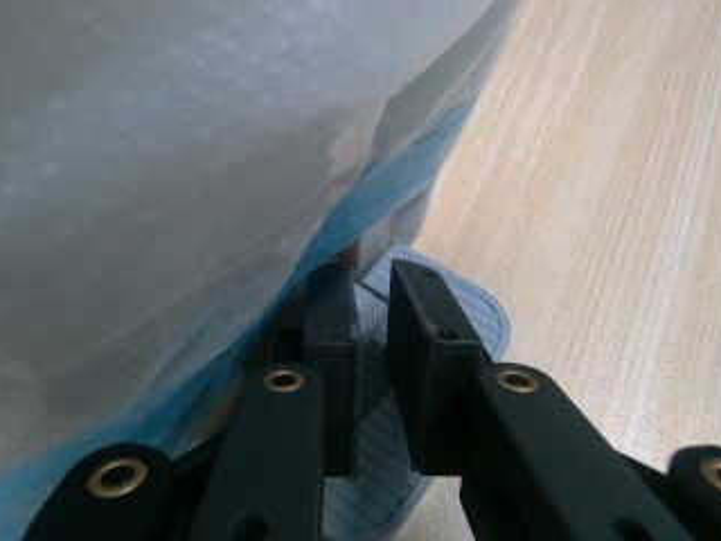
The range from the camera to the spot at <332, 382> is 8 centimeters.
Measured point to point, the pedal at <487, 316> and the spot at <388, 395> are 4 centimeters apart.
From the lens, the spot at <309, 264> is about 10 centimeters away.
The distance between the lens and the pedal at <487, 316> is 13 centimeters.
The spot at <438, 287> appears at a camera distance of 9 centimeters.
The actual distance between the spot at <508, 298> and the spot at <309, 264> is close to 6 centimeters.
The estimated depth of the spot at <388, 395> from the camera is 10 centimeters.
